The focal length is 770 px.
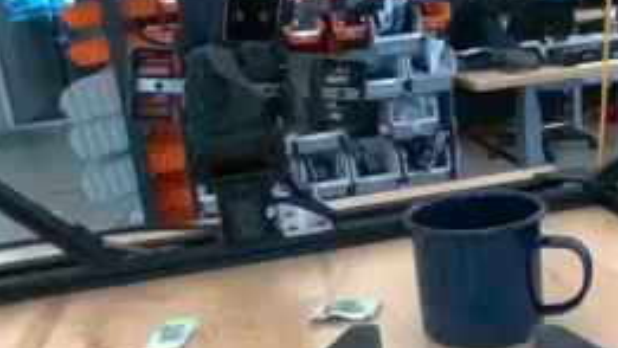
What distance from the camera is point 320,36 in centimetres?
219.3

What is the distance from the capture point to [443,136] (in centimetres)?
237.3

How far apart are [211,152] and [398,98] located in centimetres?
157.2

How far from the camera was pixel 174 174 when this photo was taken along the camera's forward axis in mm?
2530

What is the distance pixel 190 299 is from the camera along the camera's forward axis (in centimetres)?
68.0

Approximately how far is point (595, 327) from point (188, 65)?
35.4cm

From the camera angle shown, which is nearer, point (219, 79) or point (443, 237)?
point (443, 237)

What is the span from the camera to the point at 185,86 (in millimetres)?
597

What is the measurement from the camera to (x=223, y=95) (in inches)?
23.26

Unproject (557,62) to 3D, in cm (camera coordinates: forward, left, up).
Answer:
(240.8, -79.4, 35.4)

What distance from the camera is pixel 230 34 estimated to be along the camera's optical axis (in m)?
0.618

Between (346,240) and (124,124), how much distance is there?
77.24 inches

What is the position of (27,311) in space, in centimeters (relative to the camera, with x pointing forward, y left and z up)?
(71.2, 25.4, -12.6)

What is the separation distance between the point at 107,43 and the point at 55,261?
1.898 metres

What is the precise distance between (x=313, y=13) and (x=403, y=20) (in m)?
0.256

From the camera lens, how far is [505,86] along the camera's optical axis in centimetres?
224.2

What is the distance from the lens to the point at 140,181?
2.572 metres

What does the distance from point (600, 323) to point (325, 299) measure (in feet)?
0.733

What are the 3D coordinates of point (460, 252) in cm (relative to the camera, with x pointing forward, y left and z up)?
(49.3, -10.0, -5.1)
